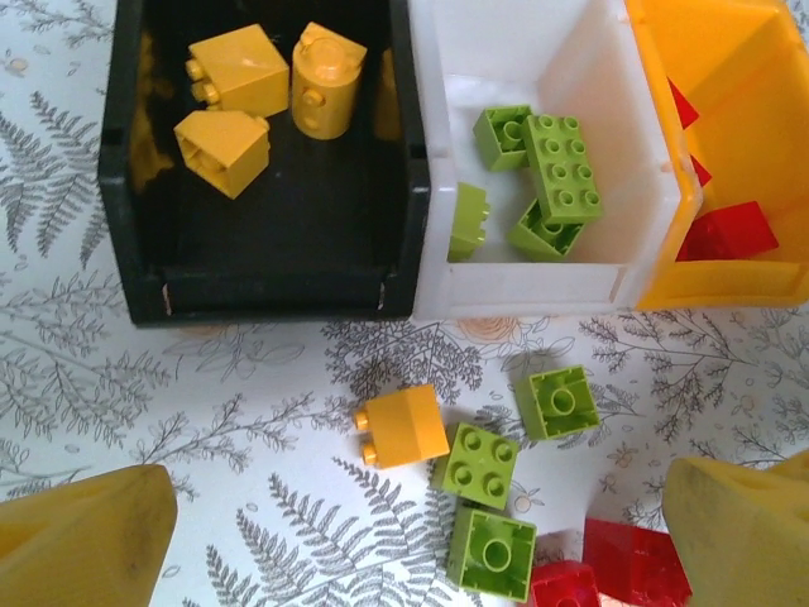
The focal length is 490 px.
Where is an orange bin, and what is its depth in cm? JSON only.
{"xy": [746, 139], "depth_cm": 31.4}
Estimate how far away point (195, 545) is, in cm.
20.8
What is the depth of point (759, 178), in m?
0.31
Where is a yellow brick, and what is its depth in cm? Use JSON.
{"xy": [402, 426], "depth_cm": 21.7}
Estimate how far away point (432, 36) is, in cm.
22.3
